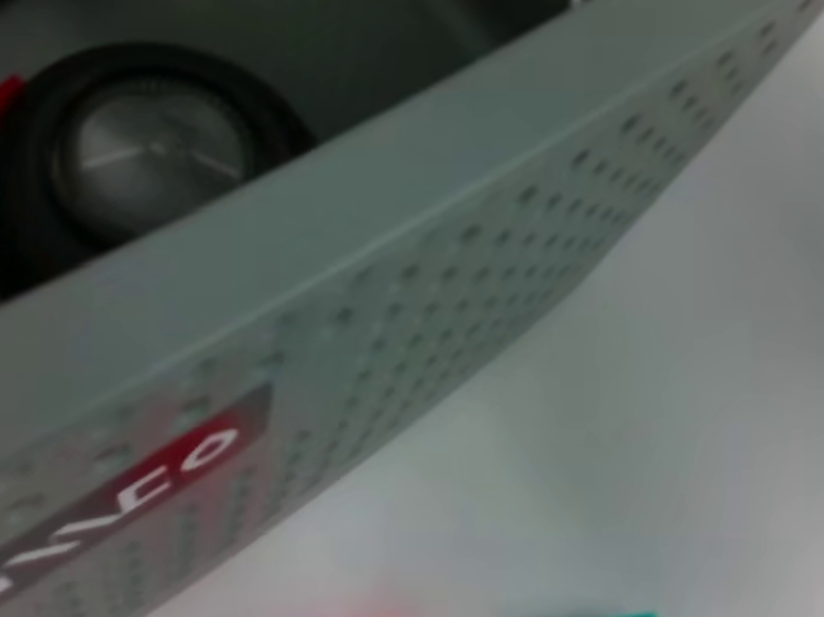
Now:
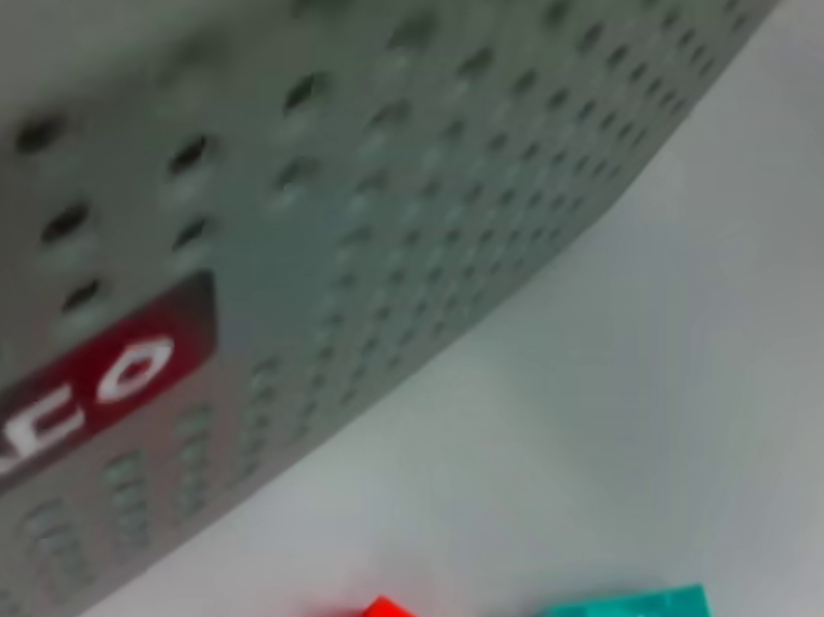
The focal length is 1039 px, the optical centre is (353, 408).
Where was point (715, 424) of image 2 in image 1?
[671, 472]
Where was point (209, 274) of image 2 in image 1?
[270, 384]
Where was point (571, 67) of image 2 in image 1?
[542, 216]
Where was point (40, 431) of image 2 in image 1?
[139, 496]
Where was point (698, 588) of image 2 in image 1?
[650, 616]
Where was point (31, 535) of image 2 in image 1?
[113, 569]
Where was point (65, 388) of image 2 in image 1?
[162, 466]
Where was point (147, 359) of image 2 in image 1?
[219, 441]
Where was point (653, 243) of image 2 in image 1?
[621, 312]
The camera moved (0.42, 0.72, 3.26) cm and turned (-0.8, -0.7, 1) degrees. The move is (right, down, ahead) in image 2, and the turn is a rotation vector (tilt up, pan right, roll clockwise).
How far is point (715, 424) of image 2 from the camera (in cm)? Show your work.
In image 1: (671, 472)
Lens distortion: small
With the camera's turn undone = (671, 472) rotated by (0.8, 0.7, -1) degrees = (686, 452)
Parallax in x = 686 − 715 = -29 px
Pixels from centre = 686 − 353 = 333 px
Depth = (focal length × move right − pixels from centre × move ahead) / parallax = (1039 × 0.42 − 333 × 3.26) / (-29) = (436.38 − 1085.58) / (-29) = -649.2 / (-29) = 22.4 cm
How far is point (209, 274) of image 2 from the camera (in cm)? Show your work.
In image 1: (270, 384)
Lens distortion: small
With the camera's turn undone = (270, 384) rotated by (0.8, 0.7, -1) degrees = (282, 371)
Parallax in y = 371 − 274 = 97 px
Pixels from centre = 371 − 408 = -37 px
Depth = (focal length × move down − pixels from centre × move ahead) / parallax = (1039 × 0.72 − (-37) × 3.26) / 97 = (748.08 − (-120.62)) / 97 = 868.7 / 97 = 9.0 cm
